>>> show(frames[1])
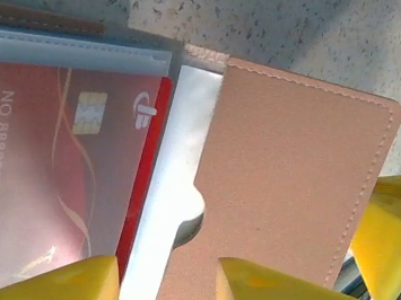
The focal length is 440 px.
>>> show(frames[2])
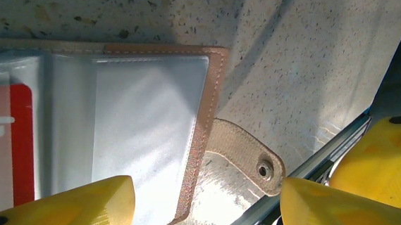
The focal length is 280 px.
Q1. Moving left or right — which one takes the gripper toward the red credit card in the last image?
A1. left

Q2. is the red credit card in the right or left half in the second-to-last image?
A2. left

